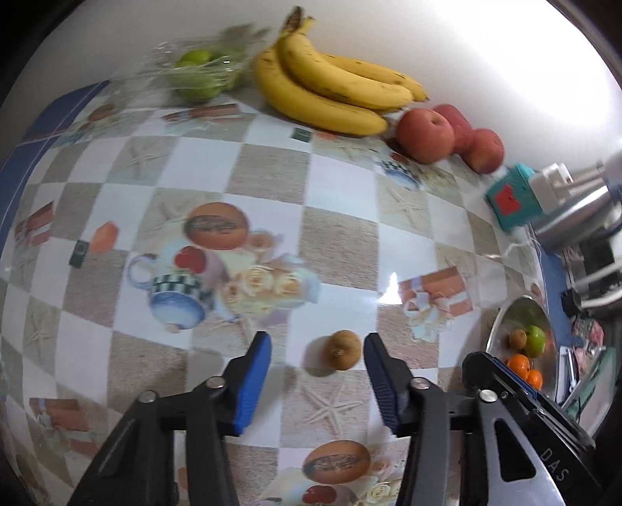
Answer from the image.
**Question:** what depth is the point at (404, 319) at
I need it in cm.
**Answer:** 18.6 cm

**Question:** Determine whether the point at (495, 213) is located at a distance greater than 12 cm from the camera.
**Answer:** yes

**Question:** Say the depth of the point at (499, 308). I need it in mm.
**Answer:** 224 mm

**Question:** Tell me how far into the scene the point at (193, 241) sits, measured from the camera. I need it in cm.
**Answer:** 16.3 cm

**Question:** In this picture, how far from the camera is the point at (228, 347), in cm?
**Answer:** 14.8 cm

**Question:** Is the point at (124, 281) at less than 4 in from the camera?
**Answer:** no

